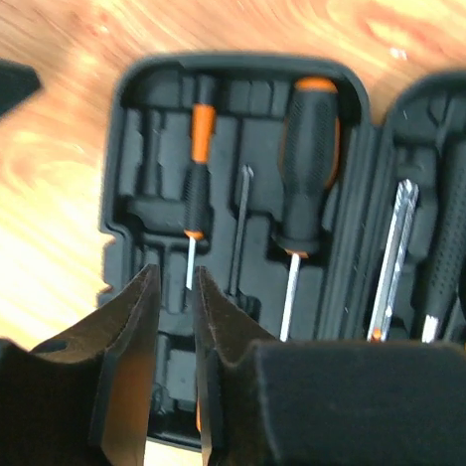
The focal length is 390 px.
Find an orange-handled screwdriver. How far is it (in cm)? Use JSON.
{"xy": [203, 117], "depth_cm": 22.3}
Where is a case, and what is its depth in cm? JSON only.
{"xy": [448, 105], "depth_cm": 21.8}
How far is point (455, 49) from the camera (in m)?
0.219
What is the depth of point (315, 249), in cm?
22.9
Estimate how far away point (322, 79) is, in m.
0.206
